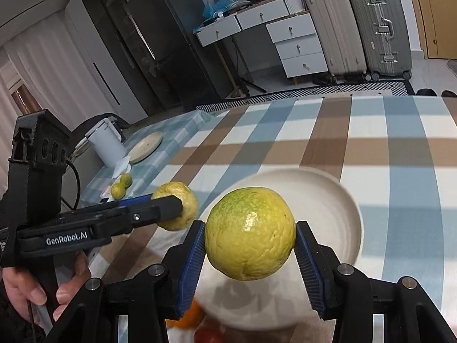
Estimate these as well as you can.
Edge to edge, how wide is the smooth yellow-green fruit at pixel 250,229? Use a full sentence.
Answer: In reality, the smooth yellow-green fruit at pixel 250,229 is 1.7 in wide.
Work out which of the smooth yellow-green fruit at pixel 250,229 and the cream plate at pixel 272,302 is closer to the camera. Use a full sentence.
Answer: In the depth comparison of the smooth yellow-green fruit at pixel 250,229 and the cream plate at pixel 272,302, the closer one is the smooth yellow-green fruit.
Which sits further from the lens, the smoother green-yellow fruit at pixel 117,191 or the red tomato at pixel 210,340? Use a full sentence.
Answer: Of the red tomato at pixel 210,340 and the smoother green-yellow fruit at pixel 117,191, the one with the larger depth is the smoother green-yellow fruit.
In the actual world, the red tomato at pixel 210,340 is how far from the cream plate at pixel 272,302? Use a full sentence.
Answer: The segment joining the red tomato at pixel 210,340 and the cream plate at pixel 272,302 has a length of 2.7 in.
